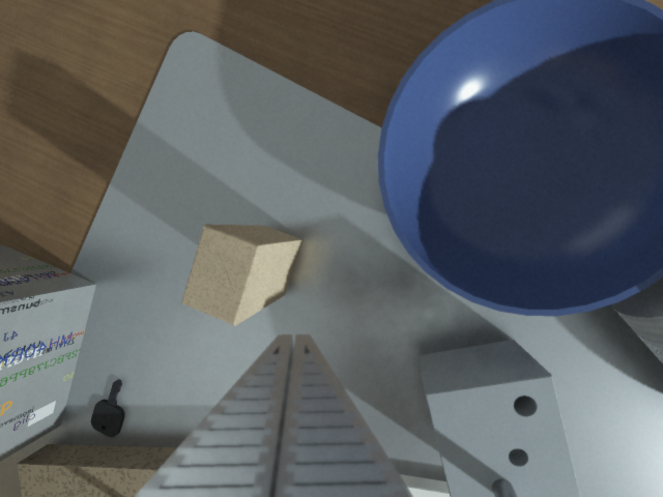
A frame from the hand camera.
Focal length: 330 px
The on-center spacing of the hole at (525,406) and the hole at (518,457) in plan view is 25mm.
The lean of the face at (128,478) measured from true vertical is 90 deg.
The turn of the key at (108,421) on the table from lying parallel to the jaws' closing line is 69 deg.
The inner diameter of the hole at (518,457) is 9mm.
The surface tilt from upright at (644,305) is 0 deg.
